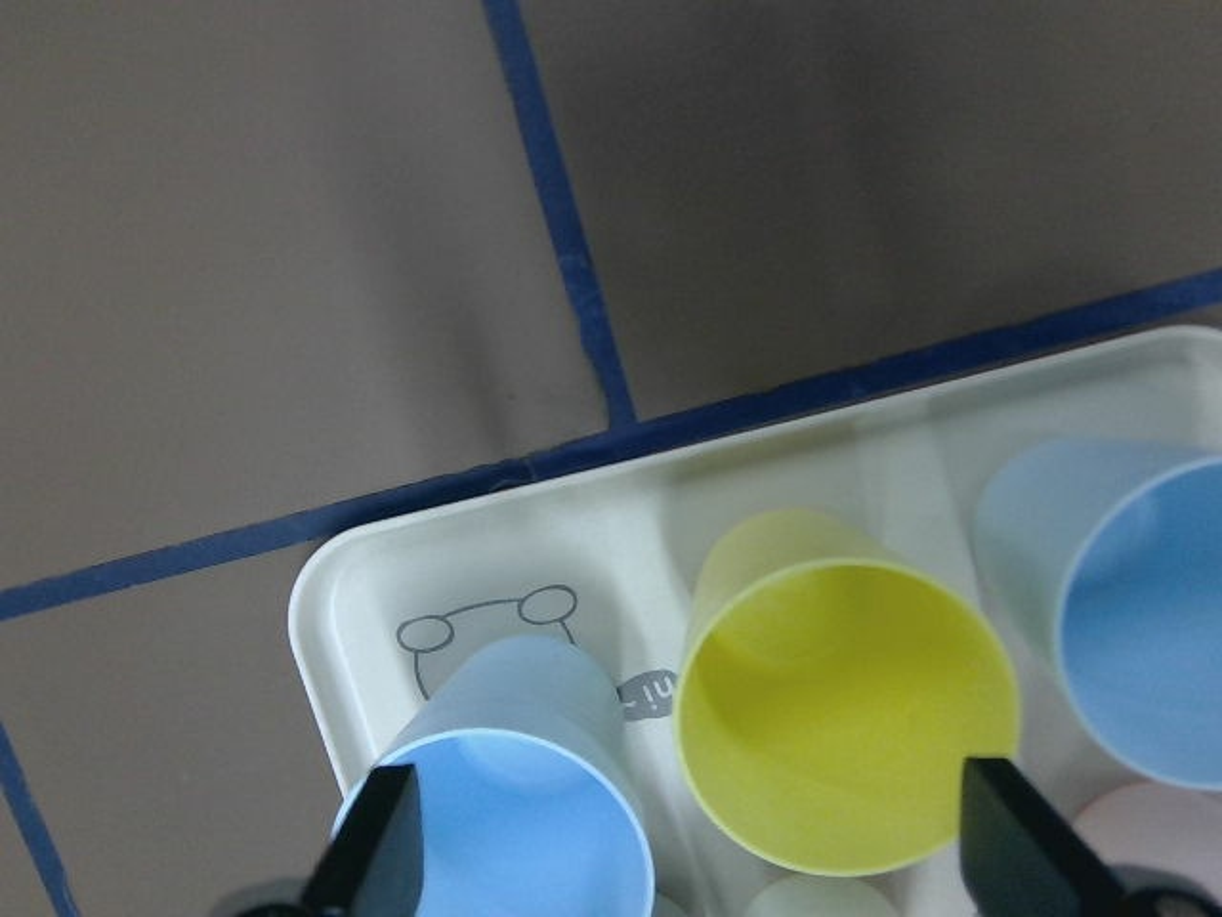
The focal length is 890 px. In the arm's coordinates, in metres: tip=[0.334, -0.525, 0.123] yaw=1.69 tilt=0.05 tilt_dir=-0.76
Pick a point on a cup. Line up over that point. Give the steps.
Cup: pixel (842, 682)
Where the gripper would land: (674, 590)
Error right in the picture ≈ 0.047 m
Error up in the picture ≈ -0.021 m
Picture right, in the arm's axes = (cos(yaw), sin(yaw)) = (cos(1.69), sin(1.69)) = (-0.119, 0.993)
Picture up, in the arm's axes = (-sin(yaw), cos(yaw)) = (-0.993, -0.119)
Move = error right · picture right + error up · picture up = 0.047 · (-0.119, 0.993) + (-0.021) · (-0.993, -0.119) = (0.015, 0.049) m
Target = tip + move = (0.334, -0.525) + (0.015, 0.049) = (0.349, -0.476) m
Distance to move = √(0.015² + 0.049²) = 0.051 m
Lined up to begin with (within 0.02 m)? 0.051 ≥ 0.02, so no
